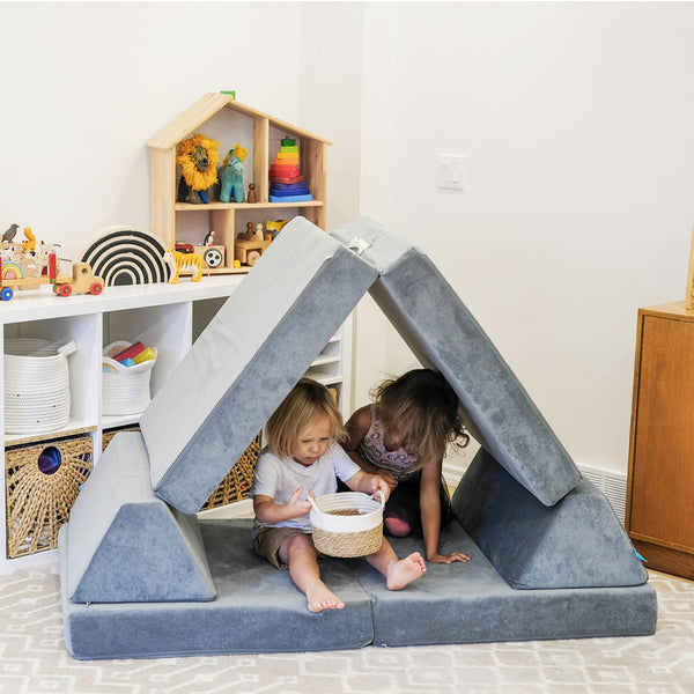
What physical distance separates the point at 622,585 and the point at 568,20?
1665mm

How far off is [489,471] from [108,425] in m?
1.00

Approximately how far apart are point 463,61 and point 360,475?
1.50 meters

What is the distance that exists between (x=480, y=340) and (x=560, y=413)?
1.19 meters

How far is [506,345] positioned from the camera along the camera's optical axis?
3.21 metres

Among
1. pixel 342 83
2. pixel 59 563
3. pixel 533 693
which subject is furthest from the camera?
pixel 342 83

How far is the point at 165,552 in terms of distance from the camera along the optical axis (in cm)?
199

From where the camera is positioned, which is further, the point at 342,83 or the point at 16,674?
the point at 342,83

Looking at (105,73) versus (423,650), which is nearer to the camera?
(423,650)

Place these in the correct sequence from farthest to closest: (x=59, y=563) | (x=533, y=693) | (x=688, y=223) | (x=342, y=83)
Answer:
(x=342, y=83)
(x=688, y=223)
(x=59, y=563)
(x=533, y=693)

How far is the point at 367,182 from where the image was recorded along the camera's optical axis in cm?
337

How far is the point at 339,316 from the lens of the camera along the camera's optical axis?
1946mm

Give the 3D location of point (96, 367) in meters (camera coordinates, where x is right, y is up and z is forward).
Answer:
(-0.64, -0.05, 2.56)

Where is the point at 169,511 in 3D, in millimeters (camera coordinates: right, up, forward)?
(-354, -329, 1992)

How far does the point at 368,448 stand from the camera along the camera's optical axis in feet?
8.13

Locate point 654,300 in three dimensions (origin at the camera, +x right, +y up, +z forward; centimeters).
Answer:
(88, 13, 287)

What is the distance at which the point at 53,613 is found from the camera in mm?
2203

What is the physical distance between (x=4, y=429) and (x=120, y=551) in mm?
609

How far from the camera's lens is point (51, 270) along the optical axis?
2578mm

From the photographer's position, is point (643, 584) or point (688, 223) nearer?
point (643, 584)

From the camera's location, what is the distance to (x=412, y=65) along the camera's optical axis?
330 centimetres

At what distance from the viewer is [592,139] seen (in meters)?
2.93

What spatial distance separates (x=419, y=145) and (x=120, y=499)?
5.83 ft
